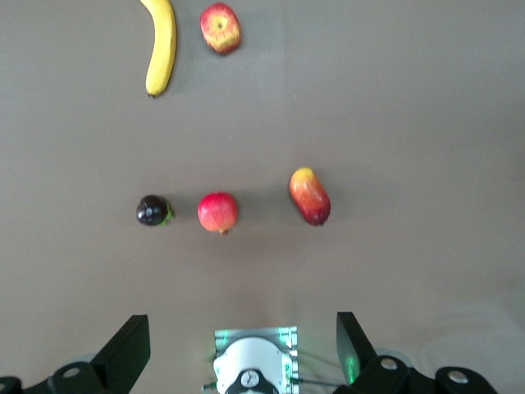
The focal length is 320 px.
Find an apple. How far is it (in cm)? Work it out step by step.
Pixel: (220, 27)
Edge pixels: (203, 37), (238, 20)
Apparent size = √((238 − 203)² + (37 − 20)²) = 39 px
Actual size ≈ 6.6 cm
Distance from the camera = focal length × actual size ÷ apparent size = 320 × 6.6 ÷ 39 = 54.2 cm
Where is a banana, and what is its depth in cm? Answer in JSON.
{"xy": [162, 45], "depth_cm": 54.5}
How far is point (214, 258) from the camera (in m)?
0.711
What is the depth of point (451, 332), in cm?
78.5
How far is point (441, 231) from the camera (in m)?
0.701
